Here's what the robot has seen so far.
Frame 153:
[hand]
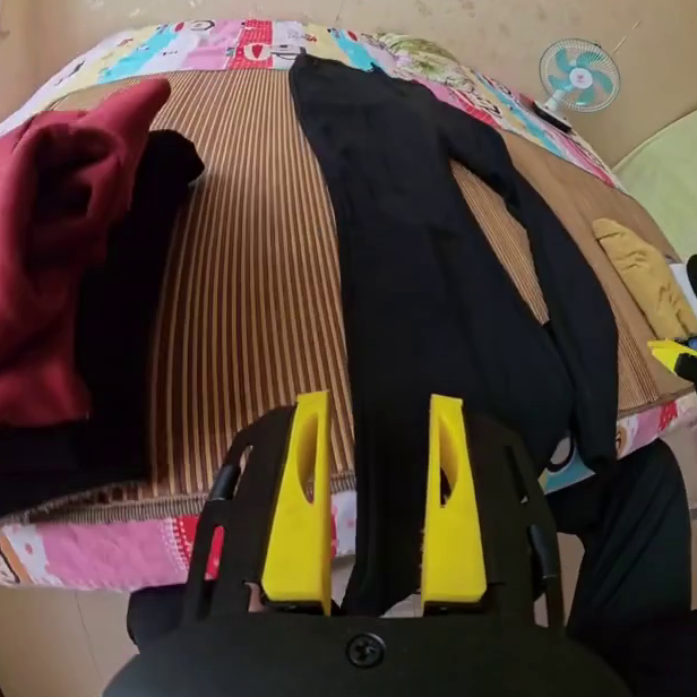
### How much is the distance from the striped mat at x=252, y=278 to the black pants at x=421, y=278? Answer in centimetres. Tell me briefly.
They're about 15.2 cm apart.

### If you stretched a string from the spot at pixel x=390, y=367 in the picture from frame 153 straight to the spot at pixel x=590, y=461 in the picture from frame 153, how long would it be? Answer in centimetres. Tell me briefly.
The distance is about 23.3 cm.

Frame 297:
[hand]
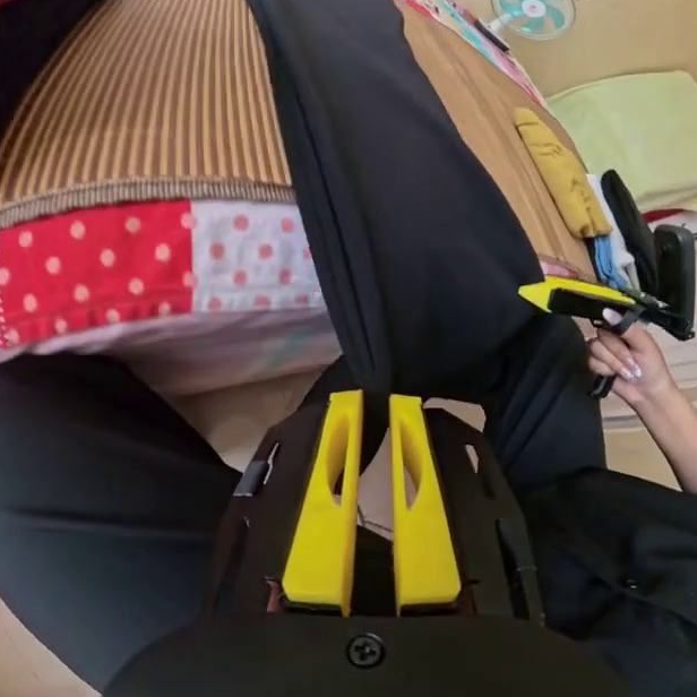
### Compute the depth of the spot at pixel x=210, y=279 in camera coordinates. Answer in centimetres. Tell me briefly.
Somewhere near 16.3 cm.

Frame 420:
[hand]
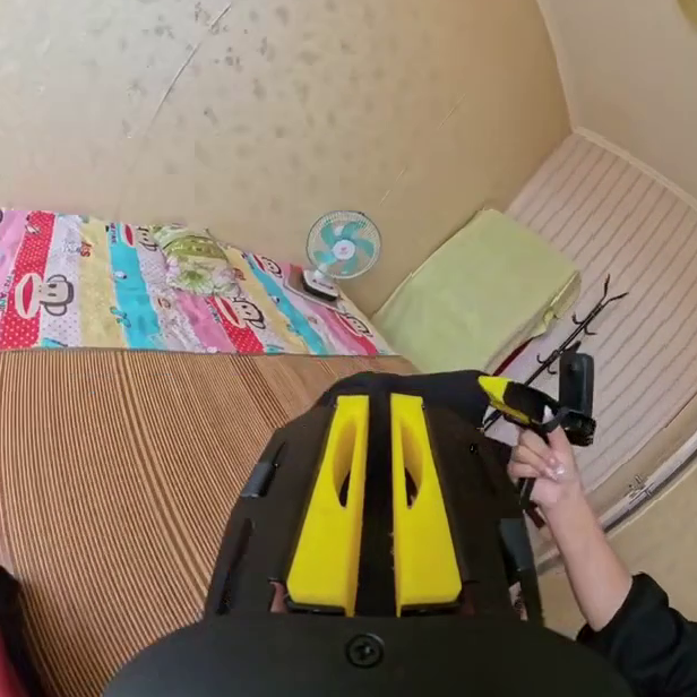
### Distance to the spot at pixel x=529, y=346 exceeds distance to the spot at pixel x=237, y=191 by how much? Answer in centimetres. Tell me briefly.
Just about 78.9 cm.

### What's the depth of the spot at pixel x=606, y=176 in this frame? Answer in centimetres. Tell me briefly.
175.5 cm, roughly.

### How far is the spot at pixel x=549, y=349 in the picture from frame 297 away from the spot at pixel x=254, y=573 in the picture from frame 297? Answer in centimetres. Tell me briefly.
Straight line: 48.9 cm.

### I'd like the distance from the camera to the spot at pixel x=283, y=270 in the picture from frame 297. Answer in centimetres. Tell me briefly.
Close to 18.7 cm.

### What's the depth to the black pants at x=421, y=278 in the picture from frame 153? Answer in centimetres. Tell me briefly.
It's about 29.5 cm away.

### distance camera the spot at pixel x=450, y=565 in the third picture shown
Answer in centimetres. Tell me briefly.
Roughly 5.8 cm from the viewpoint.

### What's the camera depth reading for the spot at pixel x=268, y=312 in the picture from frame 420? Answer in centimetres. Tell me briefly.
The camera is 113.4 cm from the spot at pixel x=268, y=312 in the picture from frame 420.

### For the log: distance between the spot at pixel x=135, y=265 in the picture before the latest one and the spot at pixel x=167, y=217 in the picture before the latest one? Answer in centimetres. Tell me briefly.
About 2.8 cm.

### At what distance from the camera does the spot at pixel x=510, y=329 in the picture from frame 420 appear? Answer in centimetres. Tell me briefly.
Its depth is about 183.9 cm.

